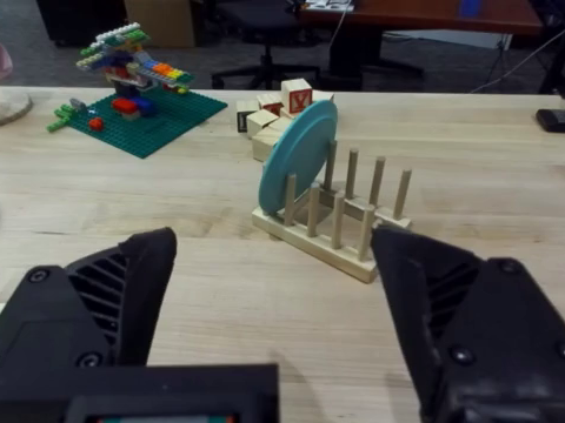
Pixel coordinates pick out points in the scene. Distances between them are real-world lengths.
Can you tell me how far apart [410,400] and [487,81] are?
2.77 m

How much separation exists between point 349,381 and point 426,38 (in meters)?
3.35

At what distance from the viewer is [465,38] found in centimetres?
309.6

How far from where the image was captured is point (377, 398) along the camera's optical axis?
11.46 inches

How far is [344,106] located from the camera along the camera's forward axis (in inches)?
23.70

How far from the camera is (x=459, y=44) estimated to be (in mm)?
3096

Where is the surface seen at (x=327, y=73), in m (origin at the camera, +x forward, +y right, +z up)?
(2.427, 0.253, 0.782)

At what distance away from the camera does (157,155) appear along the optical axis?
1.666ft

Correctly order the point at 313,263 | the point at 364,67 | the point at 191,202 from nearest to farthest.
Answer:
1. the point at 313,263
2. the point at 191,202
3. the point at 364,67

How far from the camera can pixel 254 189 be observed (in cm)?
46.0

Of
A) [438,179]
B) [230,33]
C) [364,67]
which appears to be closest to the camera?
[438,179]

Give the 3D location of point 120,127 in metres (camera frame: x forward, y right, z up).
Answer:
(0.550, -0.210, 0.109)

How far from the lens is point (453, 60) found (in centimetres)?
286.8

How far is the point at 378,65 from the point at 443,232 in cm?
248.1

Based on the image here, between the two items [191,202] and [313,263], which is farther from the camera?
[191,202]

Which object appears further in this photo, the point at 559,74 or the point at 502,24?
the point at 559,74

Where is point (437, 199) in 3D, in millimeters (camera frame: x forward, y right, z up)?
(450, 160, 13)

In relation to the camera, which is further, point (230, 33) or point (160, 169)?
point (230, 33)

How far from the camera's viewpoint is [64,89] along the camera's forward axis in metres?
0.64

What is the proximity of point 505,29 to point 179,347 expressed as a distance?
1.29 m

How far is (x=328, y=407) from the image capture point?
0.29 m

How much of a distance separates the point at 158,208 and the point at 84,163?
131 mm

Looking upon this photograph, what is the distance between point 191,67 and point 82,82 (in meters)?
0.69
